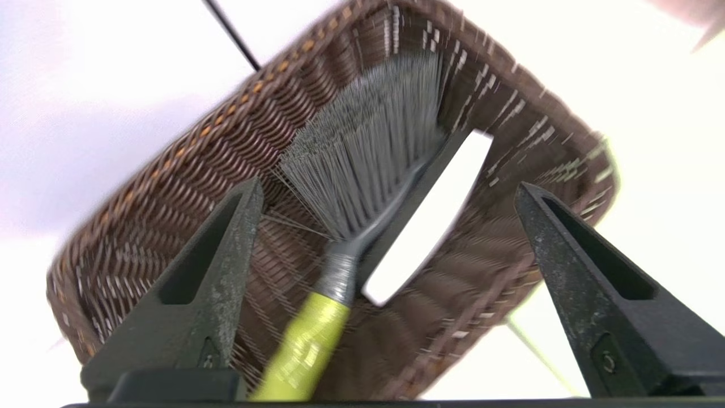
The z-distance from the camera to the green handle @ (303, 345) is 20.8 cm.
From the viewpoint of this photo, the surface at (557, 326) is 27.1 cm away.
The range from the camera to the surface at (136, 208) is 22.0 cm.
